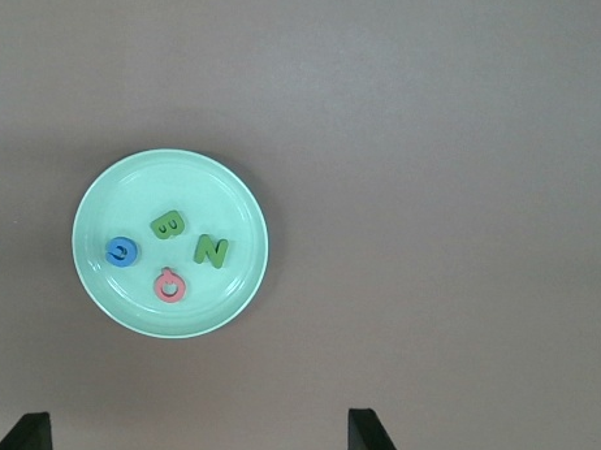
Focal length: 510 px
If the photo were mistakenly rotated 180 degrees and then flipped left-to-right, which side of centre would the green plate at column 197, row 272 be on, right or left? left
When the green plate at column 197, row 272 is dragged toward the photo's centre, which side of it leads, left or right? right
